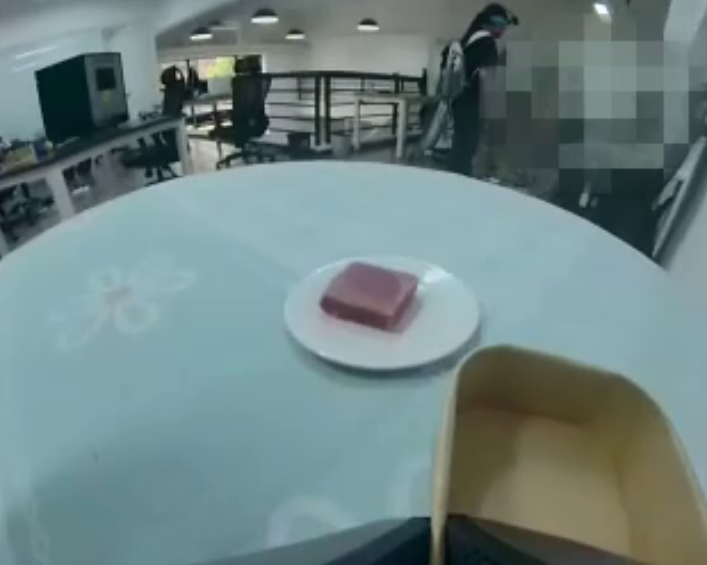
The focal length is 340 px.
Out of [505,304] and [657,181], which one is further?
[657,181]

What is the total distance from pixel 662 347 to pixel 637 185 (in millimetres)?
1135

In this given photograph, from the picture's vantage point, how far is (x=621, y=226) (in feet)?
3.464

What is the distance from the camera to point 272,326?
29.2 cm

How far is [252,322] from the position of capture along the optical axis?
0.983ft

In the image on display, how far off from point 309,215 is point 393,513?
1.362ft

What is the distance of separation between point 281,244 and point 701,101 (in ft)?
4.765

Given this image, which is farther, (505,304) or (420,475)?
(505,304)

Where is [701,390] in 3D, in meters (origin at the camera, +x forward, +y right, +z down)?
(0.188, 0.291, 0.080)

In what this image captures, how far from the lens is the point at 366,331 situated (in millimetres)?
272

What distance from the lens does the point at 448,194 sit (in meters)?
0.580

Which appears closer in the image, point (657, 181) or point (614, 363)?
point (614, 363)

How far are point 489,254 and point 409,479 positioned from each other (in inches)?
11.83

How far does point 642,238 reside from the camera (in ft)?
3.512

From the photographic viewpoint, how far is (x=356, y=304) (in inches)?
10.93

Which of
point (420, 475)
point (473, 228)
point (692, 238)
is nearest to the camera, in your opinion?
point (420, 475)

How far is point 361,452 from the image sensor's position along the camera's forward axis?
186mm

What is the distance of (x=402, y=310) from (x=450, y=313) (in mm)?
42

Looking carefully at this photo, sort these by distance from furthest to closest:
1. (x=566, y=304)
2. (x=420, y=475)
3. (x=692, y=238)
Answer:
(x=692, y=238), (x=566, y=304), (x=420, y=475)

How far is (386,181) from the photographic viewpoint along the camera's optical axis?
0.643 metres

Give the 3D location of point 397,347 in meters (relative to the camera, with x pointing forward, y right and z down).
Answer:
(0.254, 0.032, 0.048)

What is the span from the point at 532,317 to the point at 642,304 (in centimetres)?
15.4

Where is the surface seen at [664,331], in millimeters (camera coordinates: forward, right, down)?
(257, 311, 36)
